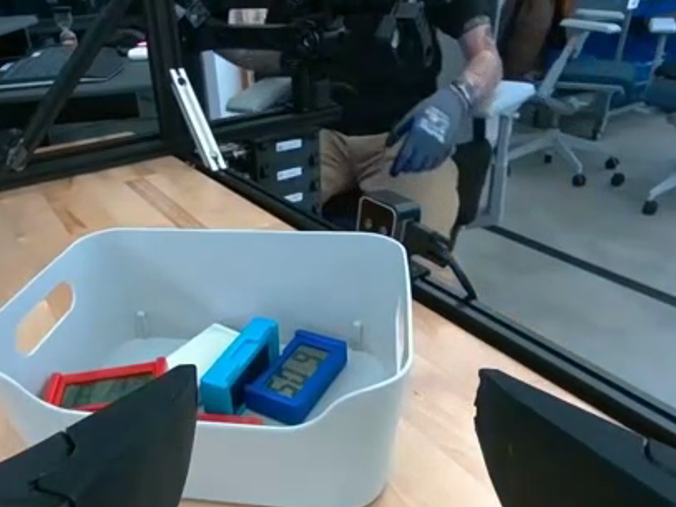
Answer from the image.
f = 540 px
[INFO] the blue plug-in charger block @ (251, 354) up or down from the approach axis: down
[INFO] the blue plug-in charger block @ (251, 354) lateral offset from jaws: left: 0.029 metres
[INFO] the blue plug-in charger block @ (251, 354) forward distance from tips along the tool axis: 0.175 metres
